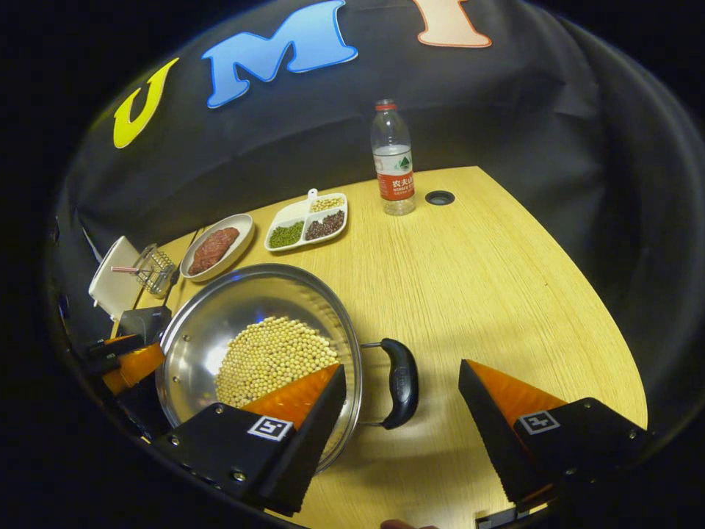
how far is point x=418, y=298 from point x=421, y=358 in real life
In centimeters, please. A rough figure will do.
8cm or so.

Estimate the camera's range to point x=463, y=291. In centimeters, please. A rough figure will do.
Close to 24cm.

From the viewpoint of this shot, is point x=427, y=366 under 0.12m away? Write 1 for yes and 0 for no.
0

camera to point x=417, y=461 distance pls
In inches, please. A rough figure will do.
5in.

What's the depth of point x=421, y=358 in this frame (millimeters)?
Approximately 199mm.

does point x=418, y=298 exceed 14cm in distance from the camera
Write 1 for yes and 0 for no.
1

